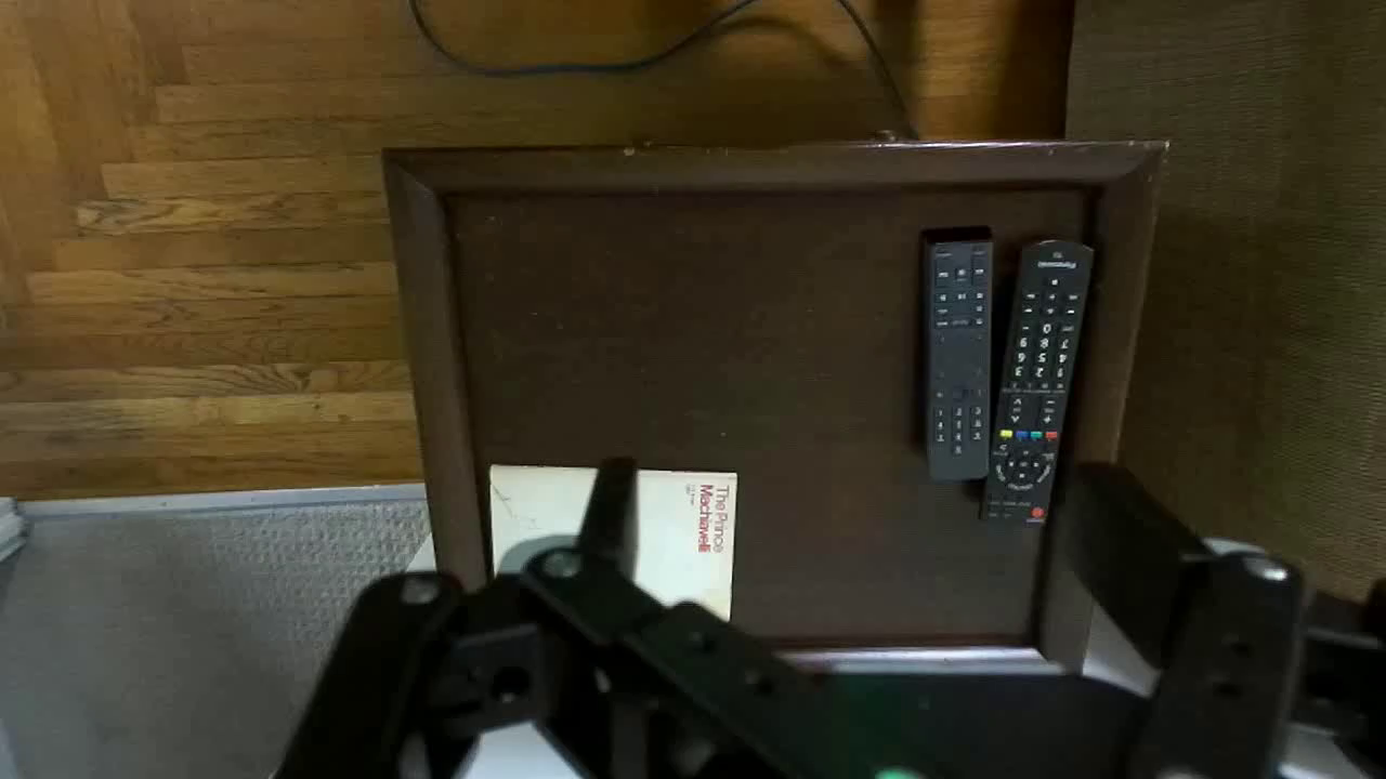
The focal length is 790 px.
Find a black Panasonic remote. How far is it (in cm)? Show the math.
Pixel: (1056, 261)
Endpoints: (1013, 519), (1060, 240)
Size in the image = √((1060 − 1013)² + (519 − 240)²) = 283 px
Real size ≈ 20.5 cm
Depth = focal length × real size ÷ size in the image = 790 × 20.5 ÷ 283 = 57.2 cm
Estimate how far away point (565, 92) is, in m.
1.160
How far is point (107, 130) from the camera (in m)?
1.171
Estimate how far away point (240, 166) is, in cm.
118.6
